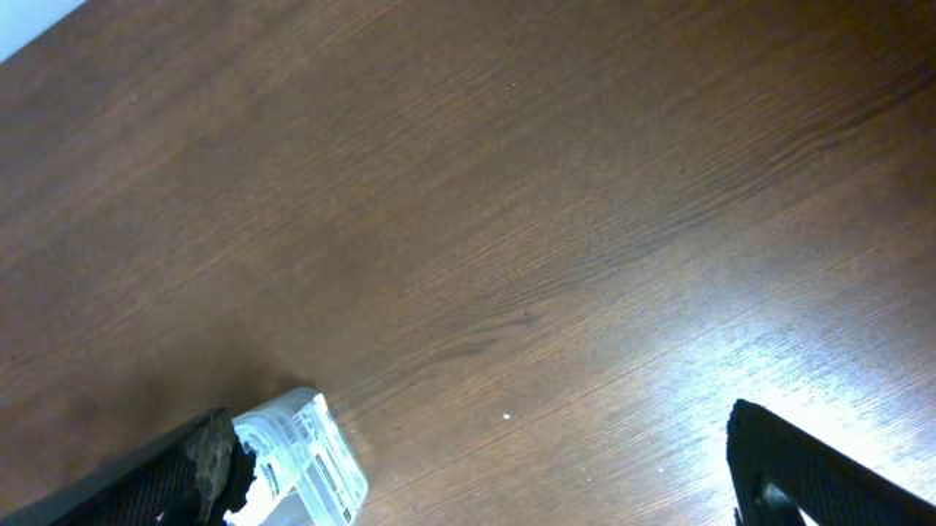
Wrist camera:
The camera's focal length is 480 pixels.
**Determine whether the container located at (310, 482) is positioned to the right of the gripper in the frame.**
no

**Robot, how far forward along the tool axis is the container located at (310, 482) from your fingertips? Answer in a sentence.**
To be level with the container located at (310, 482), the gripper must still advance 157 mm.

